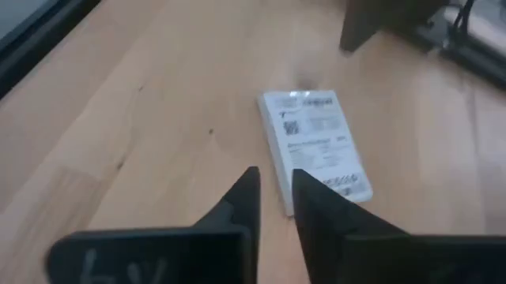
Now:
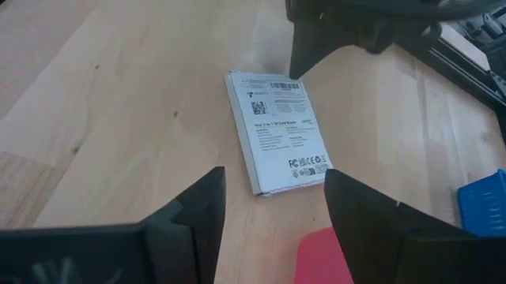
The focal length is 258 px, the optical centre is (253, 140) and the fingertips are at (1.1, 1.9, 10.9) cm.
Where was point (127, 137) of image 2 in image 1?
[166, 154]
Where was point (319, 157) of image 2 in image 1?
[356, 175]
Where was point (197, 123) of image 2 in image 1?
[231, 142]
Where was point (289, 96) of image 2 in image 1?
[323, 113]
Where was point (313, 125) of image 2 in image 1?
[348, 142]
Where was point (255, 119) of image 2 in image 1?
[288, 140]
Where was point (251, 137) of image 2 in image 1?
[285, 159]
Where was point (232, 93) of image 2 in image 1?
[265, 114]
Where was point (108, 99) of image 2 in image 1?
[149, 118]
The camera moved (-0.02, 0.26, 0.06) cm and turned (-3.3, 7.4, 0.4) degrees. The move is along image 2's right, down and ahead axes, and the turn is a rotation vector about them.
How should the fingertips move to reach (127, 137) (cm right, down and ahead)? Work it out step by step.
Same point in image 1: (166, 154)
Lens distortion: small
With the camera's turn undone = (166, 154) rotated by (3.3, -7.4, -0.4) degrees = (127, 140)
Parallax in y = 140 - 137 = 3 px, too small to triangulate
Depth ~ 18.9 cm
Right of the camera = (x - centre x) * depth / focal length = (127 - 253) * 18.9 / 258 = -9.2 cm
Down from the camera = (y - centre y) * depth / focal length = (137 - 140) * 18.9 / 258 = -0.2 cm
Offset = (right, down, depth) - fingertips = (-9.2, -0.2, 18.9) - (1.1, 1.9, 10.9) = (-10.3, -2.1, 8.0) cm
Would the fingertips close on that exact spot? no
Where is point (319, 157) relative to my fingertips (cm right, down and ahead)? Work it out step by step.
Same point in image 1: (356, 175)
Lens distortion: small
With the camera's turn undone = (356, 175) rotated by (3.3, -7.4, -0.4) degrees = (319, 158)
Parallax in y = 158 - 157 = 1 px, too small to triangulate
Depth ~ 24.8 cm
Right of the camera = (x - centre x) * depth / focal length = (319 - 253) * 24.8 / 258 = 6.3 cm
Down from the camera = (y - centre y) * depth / focal length = (157 - 140) * 24.8 / 258 = 1.6 cm
Offset = (right, down, depth) - fingertips = (6.3, 1.6, 24.8) - (1.1, 1.9, 10.9) = (5.2, -0.3, 13.9) cm
Would the fingertips close on that exact spot? no
